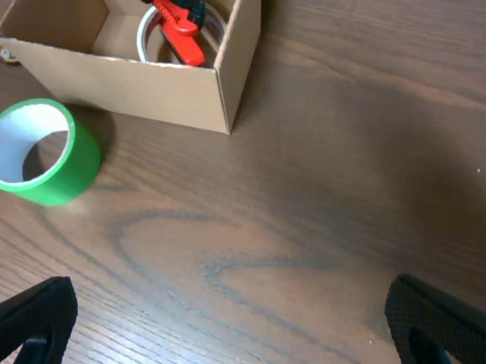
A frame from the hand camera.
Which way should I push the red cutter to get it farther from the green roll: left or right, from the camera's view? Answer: right
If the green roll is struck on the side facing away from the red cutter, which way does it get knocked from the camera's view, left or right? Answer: right
